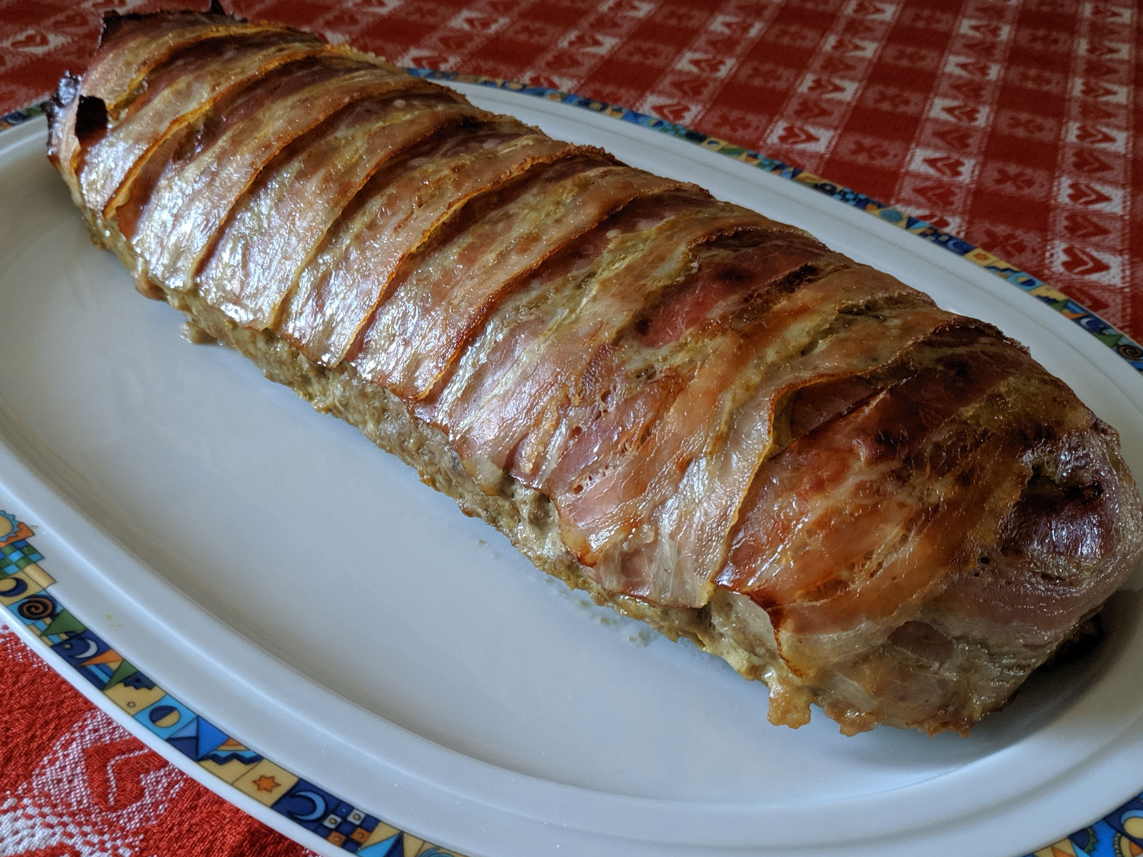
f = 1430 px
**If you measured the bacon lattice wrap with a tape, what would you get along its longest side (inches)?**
10.6

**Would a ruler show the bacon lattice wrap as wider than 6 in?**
no

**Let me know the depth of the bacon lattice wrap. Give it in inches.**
12.9

